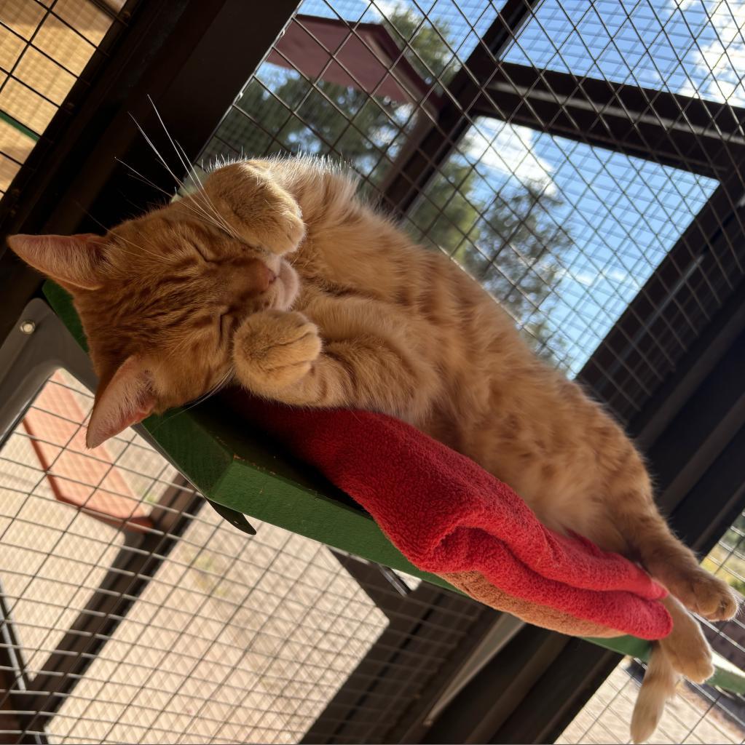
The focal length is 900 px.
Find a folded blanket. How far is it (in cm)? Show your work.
Position in the image: (469, 524)
Edge pixels: (237, 399), (665, 634)
Size in the image = sqrt((665 - 237)^2 + (634 - 399)^2) = 488 px
True size: about 28.6 cm
Distance = focal length * true size / size in the image = 900 * 28.6 / 488 = 52.7 cm
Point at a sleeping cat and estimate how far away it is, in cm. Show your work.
Position in the image: (363, 345)
Edge pixels: (13, 236), (734, 601)
Size in the image = sqrt((734 - 13)^2 + (601 - 236)^2) = 808 px
True size: about 55.9 cm
Distance = focal length * true size / size in the image = 900 * 55.9 / 808 = 62.3 cm
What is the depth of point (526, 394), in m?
0.699
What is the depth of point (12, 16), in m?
0.534
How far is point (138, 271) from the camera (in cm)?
57.0
